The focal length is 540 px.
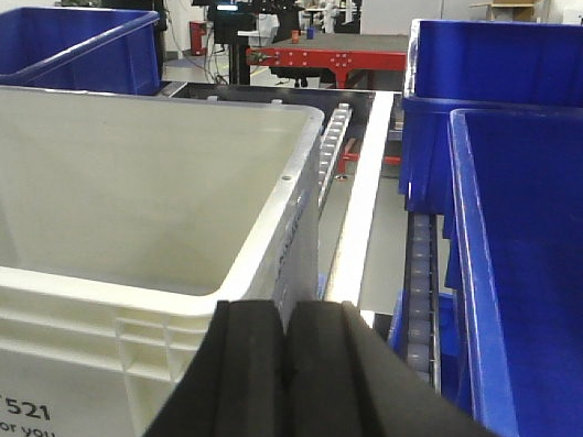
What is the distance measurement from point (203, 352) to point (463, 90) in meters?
1.08

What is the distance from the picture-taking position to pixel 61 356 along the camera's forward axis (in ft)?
1.01

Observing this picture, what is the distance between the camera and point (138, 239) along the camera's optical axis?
621 mm

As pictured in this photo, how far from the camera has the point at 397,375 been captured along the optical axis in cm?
9.0

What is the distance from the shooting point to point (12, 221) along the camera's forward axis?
2.097ft

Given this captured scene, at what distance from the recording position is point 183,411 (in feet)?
0.28

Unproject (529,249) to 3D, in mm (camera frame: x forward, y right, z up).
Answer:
(689, 296, -38)

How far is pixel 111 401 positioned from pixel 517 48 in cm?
97.9

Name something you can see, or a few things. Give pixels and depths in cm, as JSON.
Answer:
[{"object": "box", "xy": [97, 313], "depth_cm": 28.1}]

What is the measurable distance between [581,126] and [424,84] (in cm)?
51.4

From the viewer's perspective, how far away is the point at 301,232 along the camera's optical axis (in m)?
0.44

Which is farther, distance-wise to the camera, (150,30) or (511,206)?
(150,30)

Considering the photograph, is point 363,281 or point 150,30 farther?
point 150,30

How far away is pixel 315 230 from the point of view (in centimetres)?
51.4

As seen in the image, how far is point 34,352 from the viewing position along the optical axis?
310mm

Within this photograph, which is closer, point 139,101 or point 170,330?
point 170,330

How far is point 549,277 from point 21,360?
56.0 centimetres

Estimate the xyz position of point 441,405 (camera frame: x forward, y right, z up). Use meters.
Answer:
(0.082, 0.022, -0.027)
